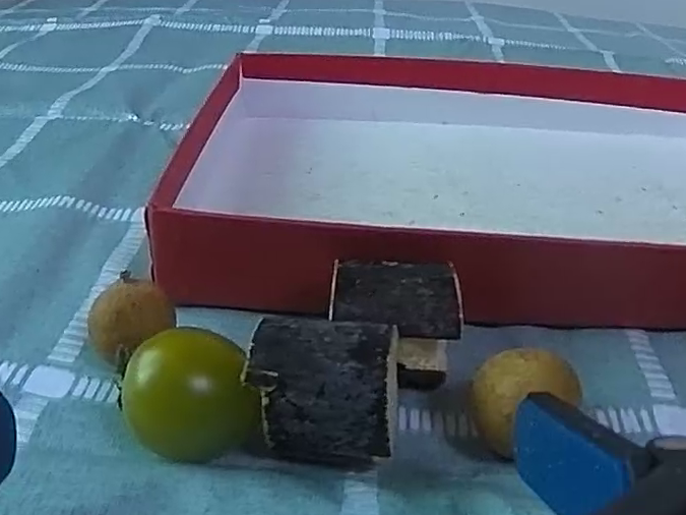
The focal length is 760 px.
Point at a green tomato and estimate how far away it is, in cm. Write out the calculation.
Position in the image: (188, 406)
Edge pixels: (166, 329), (208, 459)
Span in pixels = √((208 - 166)² + (459 - 329)²) = 137 px
Actual span ≈ 3.2 cm
Distance from the camera = focal length × actual span / span in pixels = 760 × 3.2 / 137 = 17.8 cm
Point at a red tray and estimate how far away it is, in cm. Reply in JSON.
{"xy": [578, 195], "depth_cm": 30.7}
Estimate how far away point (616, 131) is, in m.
0.369
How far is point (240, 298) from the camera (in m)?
0.229
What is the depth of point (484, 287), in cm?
21.7
